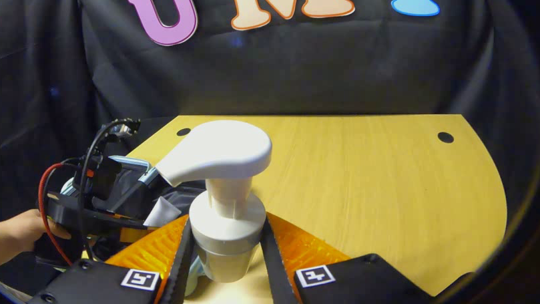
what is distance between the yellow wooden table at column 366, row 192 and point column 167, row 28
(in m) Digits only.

0.865

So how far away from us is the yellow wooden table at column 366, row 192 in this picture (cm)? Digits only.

45.3

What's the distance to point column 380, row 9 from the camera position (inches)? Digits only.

18.5

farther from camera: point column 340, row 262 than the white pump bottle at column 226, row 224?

no

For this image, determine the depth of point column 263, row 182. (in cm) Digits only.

51.9

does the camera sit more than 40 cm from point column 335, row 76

yes

